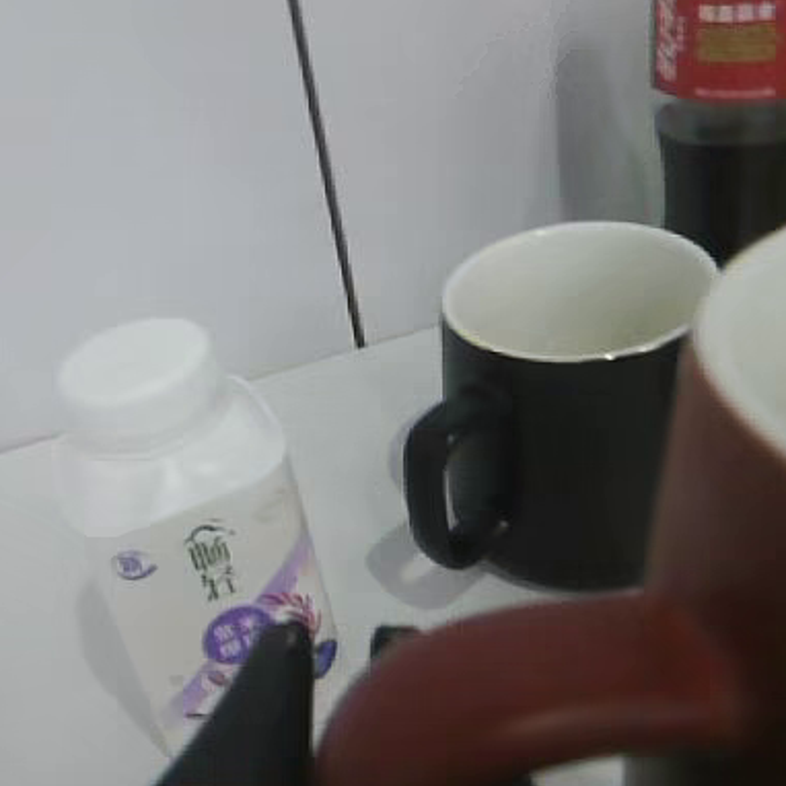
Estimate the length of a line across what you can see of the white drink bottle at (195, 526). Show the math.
Actual span ≈ 5.4 cm
Edges: (87, 555), (300, 499)
Span in the image = √((300 - 87)² + (555 - 499)²) = 220 px
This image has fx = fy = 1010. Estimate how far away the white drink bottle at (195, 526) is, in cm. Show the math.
Distance from the camera = focal length × actual span / span in the image = 1010 × 5.4 / 220 = 24.8 cm
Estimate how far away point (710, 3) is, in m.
0.307
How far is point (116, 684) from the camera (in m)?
0.322
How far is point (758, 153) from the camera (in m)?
0.329
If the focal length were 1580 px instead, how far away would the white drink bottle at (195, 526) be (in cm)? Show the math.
Distance from the camera = focal length × actual span / span in the image = 1580 × 5.4 / 220 = 38.8 cm
